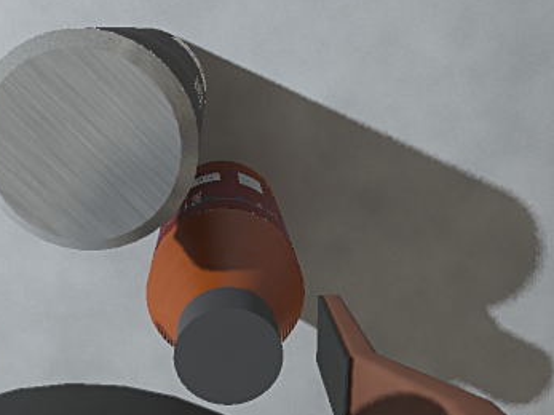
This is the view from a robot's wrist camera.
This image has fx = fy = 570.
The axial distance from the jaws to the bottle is 0.8 in.
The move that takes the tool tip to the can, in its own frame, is 0.4 in to the left, 2.1 in up and 0.2 in back.
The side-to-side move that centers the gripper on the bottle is 0.8 in to the right.
